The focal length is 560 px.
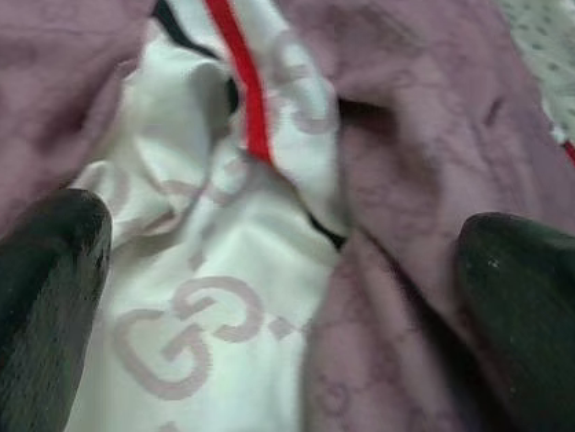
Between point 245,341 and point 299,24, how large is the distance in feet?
0.295

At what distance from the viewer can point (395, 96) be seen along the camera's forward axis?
13.8 cm

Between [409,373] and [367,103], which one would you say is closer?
[409,373]

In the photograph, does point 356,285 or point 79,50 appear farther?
point 79,50

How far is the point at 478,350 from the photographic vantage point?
102 millimetres

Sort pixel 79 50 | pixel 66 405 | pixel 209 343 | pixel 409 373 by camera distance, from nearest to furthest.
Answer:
pixel 66 405 < pixel 409 373 < pixel 209 343 < pixel 79 50

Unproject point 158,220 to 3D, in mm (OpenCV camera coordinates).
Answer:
(-34, 1, 147)

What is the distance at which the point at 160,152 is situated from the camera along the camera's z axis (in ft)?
0.486

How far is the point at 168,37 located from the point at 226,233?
0.185 ft

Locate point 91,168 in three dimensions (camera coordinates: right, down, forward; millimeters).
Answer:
(-49, -12, 135)

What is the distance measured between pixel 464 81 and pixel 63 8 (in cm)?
17.0

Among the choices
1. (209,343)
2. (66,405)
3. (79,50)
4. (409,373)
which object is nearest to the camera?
(66,405)

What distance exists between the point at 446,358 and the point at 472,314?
0.012 m

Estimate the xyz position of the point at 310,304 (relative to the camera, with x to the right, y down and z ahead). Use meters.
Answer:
(0.005, 0.022, 0.142)

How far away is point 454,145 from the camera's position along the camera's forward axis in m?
0.128

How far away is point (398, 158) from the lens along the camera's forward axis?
0.130m

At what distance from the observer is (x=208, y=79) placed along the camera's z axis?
15.0cm

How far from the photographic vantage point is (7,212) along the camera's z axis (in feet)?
0.389

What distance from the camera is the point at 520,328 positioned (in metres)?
0.085

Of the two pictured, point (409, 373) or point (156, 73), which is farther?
point (156, 73)

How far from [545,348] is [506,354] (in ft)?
0.038

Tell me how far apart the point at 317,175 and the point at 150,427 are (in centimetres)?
7.4

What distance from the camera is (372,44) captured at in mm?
154
